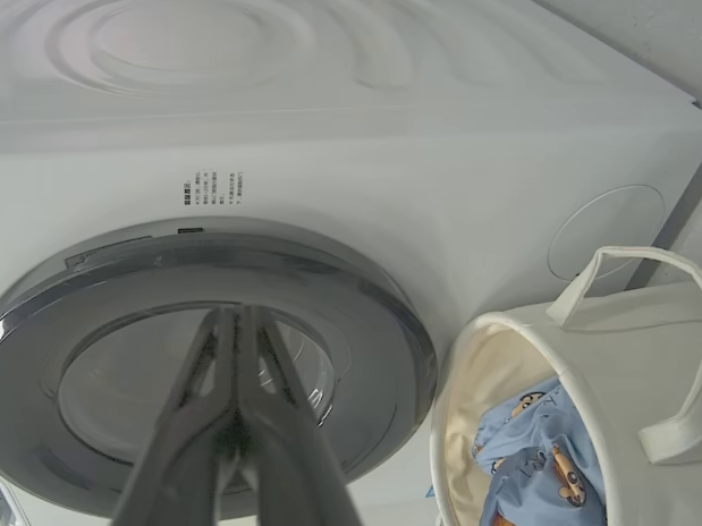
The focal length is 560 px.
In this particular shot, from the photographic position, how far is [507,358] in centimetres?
63.8

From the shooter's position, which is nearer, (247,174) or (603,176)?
(247,174)

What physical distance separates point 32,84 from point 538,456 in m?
0.54

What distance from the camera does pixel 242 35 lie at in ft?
1.88

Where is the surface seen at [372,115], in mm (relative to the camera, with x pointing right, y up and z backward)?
(16, 122, -467)

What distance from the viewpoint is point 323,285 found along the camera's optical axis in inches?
18.55

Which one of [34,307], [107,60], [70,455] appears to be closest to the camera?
[34,307]

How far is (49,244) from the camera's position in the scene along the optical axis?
41.9 cm

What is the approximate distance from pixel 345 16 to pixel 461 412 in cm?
47.8

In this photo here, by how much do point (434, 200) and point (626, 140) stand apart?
0.542 ft

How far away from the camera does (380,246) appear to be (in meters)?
0.52

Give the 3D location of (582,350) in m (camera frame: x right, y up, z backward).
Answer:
(0.173, -0.067, -0.473)

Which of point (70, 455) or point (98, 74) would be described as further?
point (70, 455)

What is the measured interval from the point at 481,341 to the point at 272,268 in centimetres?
26.8

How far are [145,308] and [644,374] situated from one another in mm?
399

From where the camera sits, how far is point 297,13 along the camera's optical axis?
63.9 centimetres

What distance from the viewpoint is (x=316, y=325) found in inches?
21.03

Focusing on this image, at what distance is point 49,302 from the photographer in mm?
419

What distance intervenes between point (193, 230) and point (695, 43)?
50.6 centimetres

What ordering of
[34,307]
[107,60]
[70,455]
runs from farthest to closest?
[70,455], [107,60], [34,307]

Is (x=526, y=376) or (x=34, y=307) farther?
(x=526, y=376)

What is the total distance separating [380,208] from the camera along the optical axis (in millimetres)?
487

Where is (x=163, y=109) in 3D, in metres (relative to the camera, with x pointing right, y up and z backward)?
(-0.153, 0.126, -0.434)
